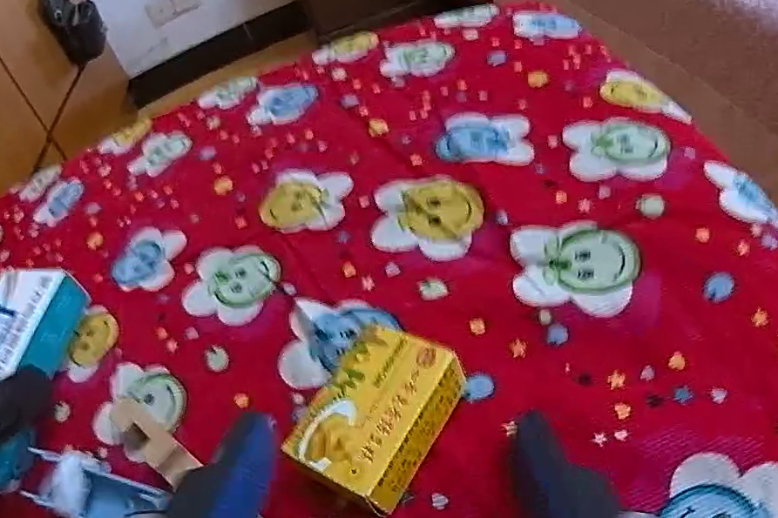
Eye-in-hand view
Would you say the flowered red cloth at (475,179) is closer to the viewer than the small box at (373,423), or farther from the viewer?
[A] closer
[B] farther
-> B
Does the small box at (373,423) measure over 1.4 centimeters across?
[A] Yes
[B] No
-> A
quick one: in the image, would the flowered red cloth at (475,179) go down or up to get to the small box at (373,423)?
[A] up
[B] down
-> B
